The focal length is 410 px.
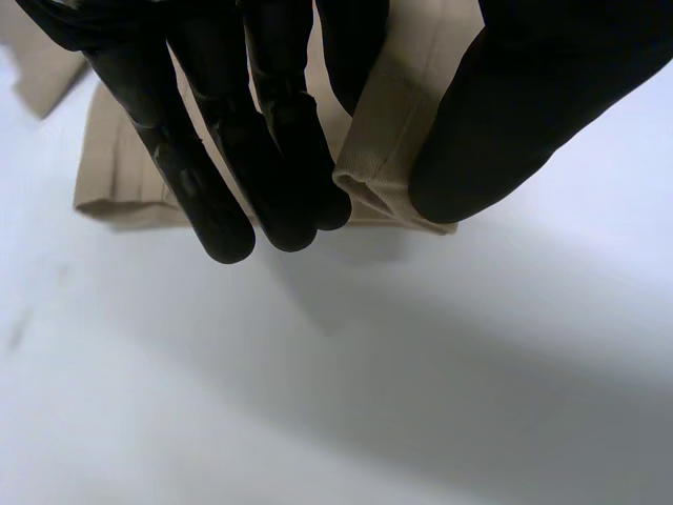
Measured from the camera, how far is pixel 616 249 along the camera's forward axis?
0.612ft

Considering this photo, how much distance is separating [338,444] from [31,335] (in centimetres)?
18.6

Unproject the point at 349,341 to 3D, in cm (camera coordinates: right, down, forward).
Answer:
(0.6, 4.1, 19.8)

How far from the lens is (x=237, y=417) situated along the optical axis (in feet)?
0.656

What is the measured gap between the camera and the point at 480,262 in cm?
19.5

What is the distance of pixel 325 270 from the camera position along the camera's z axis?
20.8 cm

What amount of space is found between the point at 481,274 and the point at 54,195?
25.6cm

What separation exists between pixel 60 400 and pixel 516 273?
245 millimetres

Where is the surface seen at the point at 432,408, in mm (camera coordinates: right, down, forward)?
(43, 68, 184)

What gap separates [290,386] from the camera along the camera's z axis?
19.8cm

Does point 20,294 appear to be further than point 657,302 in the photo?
Yes

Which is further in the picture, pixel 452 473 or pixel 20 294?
pixel 20 294

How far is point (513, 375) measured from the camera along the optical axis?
0.182 metres

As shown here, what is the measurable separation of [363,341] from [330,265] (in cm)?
4.1

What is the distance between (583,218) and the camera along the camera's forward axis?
192 millimetres

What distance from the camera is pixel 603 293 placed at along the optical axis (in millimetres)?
183
